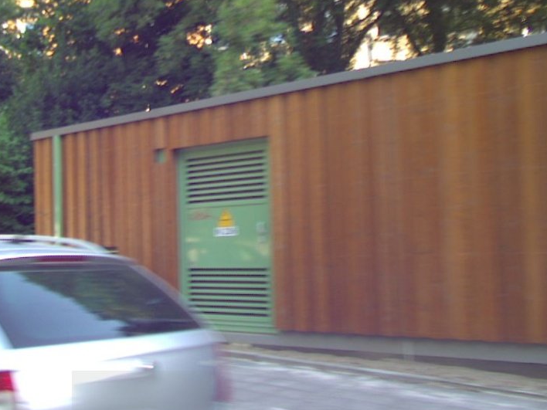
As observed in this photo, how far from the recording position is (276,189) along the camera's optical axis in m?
8.93

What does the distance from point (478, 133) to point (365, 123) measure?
1170 millimetres

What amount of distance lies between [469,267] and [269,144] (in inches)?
106

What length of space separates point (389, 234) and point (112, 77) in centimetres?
942

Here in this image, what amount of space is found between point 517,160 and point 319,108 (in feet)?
7.01

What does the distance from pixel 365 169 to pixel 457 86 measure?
3.95ft

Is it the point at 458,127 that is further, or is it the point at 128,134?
the point at 128,134

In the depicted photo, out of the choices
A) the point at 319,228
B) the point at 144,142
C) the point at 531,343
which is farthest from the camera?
the point at 144,142

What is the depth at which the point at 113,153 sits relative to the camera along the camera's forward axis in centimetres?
1038

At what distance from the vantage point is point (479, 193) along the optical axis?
7663 millimetres

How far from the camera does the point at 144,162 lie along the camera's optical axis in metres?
9.99

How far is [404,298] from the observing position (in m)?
8.02

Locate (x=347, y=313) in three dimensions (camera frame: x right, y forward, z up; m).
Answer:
(0.75, 8.35, -1.11)

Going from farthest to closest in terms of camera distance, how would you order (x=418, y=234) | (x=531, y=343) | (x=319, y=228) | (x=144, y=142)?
(x=144, y=142) > (x=319, y=228) > (x=418, y=234) > (x=531, y=343)

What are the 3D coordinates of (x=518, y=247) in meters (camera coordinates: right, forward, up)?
(2.18, 7.45, -0.38)

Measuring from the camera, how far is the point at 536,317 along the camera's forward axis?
7.33m

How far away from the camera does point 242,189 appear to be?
9404 millimetres

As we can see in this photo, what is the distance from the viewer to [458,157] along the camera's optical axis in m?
7.77

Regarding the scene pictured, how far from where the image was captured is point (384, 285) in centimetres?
812

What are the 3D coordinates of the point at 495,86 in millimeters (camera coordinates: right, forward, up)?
(2024, 7597, 1076)

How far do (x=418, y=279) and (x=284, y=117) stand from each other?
90.8 inches

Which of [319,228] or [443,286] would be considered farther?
[319,228]

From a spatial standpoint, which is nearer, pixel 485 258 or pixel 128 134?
pixel 485 258
